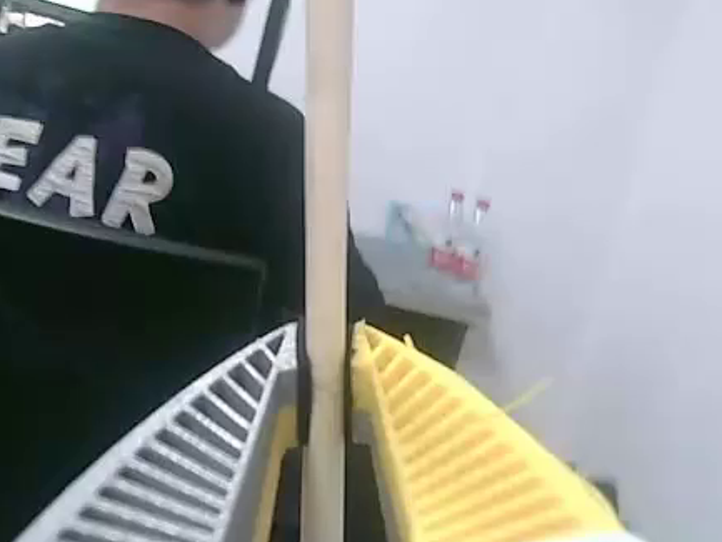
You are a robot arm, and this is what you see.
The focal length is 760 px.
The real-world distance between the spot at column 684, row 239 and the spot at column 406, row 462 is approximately 208.2 centimeters.
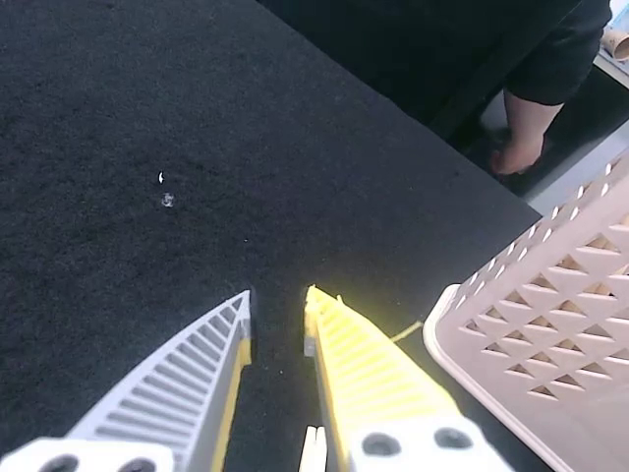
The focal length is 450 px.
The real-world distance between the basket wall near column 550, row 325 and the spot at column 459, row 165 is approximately 23.0 centimeters.
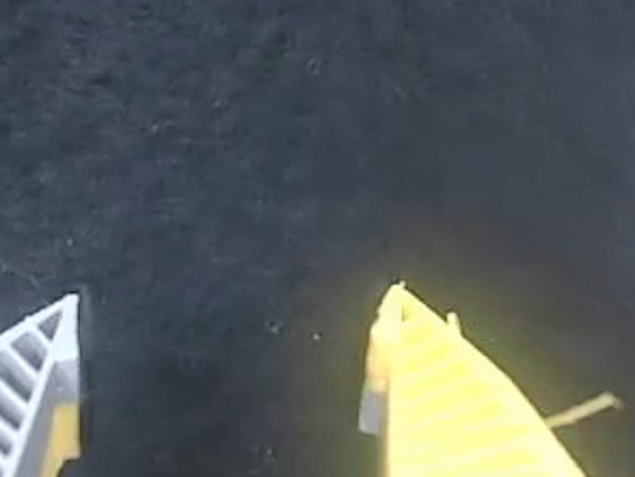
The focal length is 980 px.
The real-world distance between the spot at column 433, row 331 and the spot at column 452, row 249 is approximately 5.2 centimeters.
